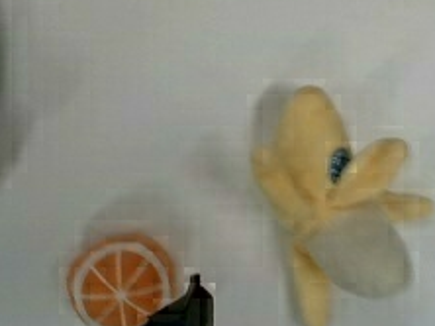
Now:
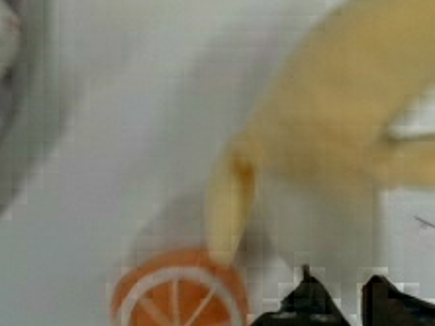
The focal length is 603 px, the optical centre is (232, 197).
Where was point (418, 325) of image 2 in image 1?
on the gripper
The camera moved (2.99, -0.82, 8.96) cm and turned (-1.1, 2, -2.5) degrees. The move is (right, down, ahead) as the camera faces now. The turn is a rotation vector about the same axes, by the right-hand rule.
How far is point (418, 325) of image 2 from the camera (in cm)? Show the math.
In image 1: it moves with the camera, so can't triangulate
Depth ≈ 13.5 cm
